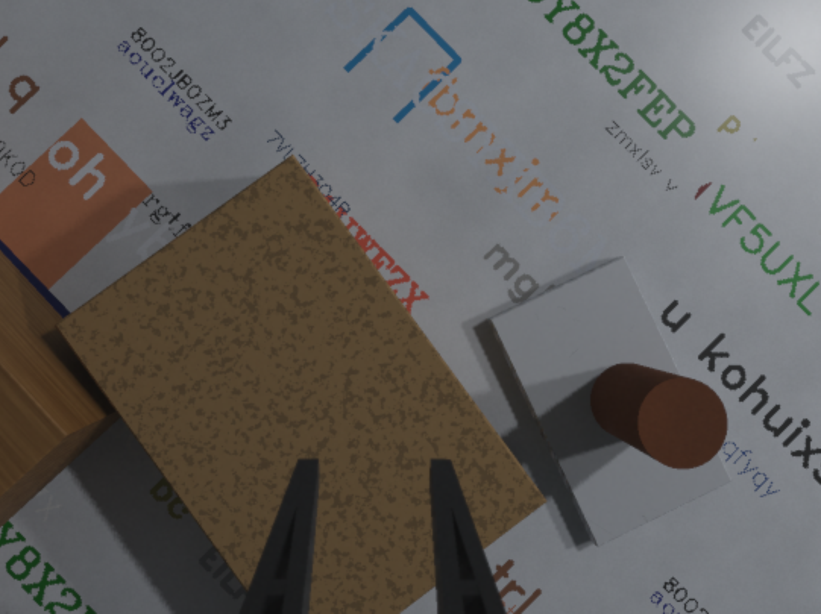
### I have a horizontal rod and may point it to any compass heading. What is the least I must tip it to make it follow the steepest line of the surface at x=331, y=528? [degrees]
Approximately 0 deg

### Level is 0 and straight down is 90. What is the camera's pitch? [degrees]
Approximately 87 deg

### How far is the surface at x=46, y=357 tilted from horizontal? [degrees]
Approximately 90 deg

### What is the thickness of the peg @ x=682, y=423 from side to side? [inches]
Approximately 1.1 inches

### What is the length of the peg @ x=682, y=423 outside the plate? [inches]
Approximately 2.1 inches

